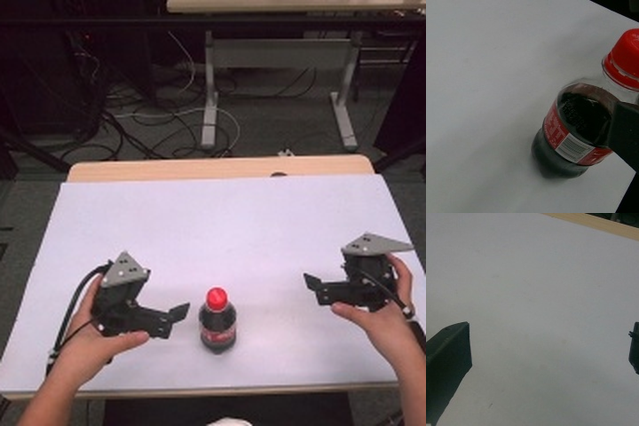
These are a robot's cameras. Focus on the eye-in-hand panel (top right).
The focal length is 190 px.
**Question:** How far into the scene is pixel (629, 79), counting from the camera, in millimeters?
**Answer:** approx. 149 millimeters

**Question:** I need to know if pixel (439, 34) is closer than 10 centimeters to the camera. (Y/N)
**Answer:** N

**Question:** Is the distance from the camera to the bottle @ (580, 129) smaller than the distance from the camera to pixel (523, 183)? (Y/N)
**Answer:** Y

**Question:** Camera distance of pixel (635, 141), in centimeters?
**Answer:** approx. 8.7 centimeters

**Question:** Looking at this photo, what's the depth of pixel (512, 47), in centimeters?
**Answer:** approx. 33.9 centimeters

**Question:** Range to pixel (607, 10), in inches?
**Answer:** approx. 19.8 inches

